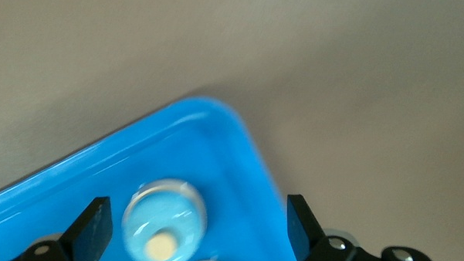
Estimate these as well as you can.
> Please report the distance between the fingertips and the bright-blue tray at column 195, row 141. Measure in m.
0.083 m.
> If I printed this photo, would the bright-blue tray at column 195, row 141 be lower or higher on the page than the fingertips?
Higher.
